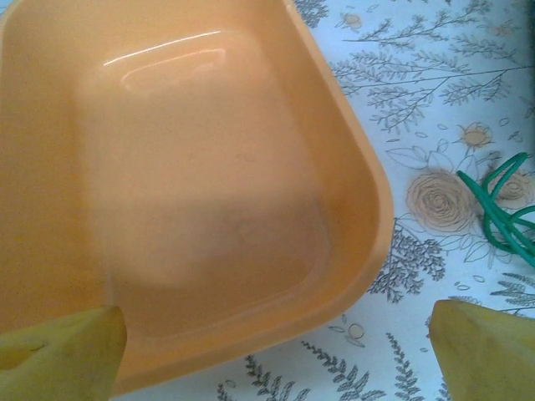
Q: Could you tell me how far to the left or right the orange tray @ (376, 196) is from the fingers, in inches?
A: 1.5 in right.
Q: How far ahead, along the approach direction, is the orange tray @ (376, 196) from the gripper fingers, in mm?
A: Roughly 44 mm.
